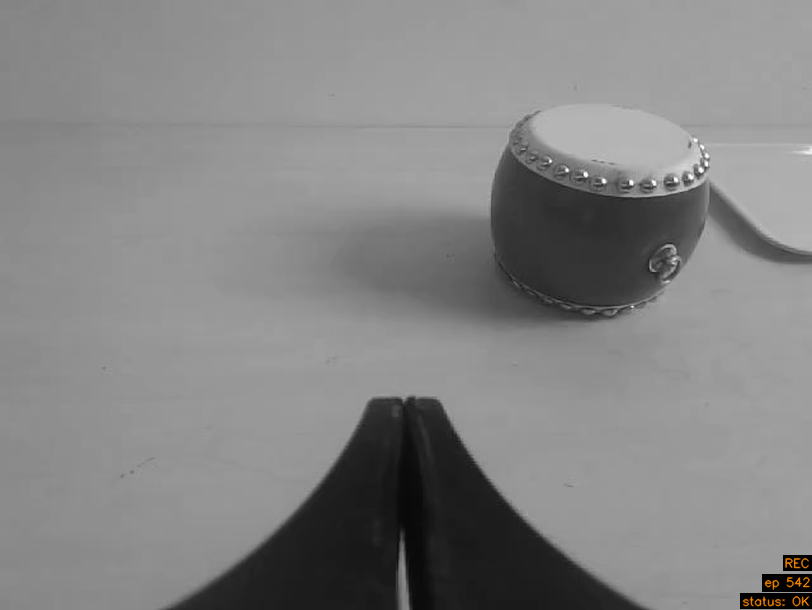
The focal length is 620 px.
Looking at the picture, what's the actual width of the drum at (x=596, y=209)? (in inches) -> roughly 5 inches
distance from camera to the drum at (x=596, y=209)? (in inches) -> roughly 14 inches
